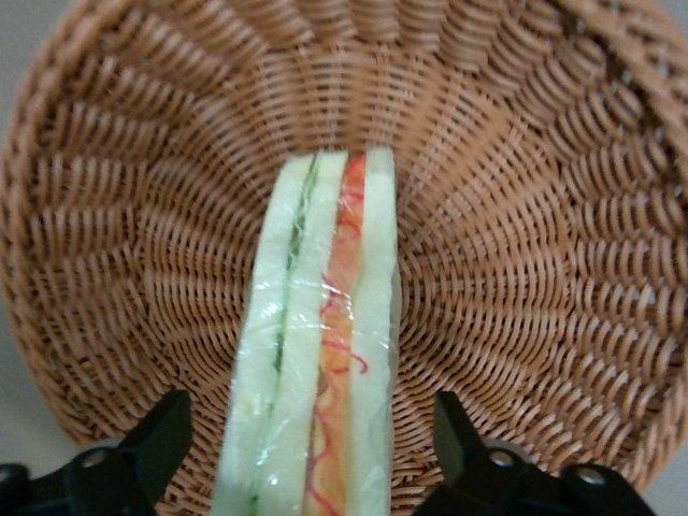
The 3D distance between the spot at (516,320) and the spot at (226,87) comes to 17.2 centimetres.
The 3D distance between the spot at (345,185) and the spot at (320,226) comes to 2.1 centimetres.
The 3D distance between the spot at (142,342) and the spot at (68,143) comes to 10.4 centimetres.
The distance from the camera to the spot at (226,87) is 18.3 centimetres.
